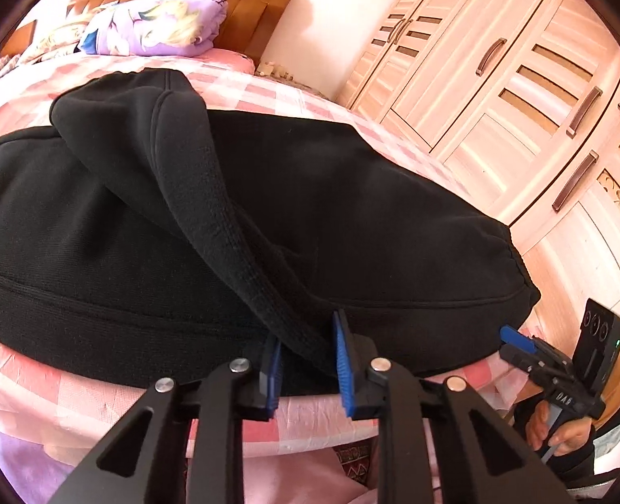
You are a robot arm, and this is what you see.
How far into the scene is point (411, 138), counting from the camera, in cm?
Roughly 85.7 cm.

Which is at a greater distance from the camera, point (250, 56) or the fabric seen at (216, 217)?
Point (250, 56), I'd say.

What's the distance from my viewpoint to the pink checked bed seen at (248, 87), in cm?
The depth is 35.3 cm.

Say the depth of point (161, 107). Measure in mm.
I'd say 118 mm.

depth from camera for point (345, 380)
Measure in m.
Estimated at 0.076 m.

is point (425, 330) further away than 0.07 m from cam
Yes.

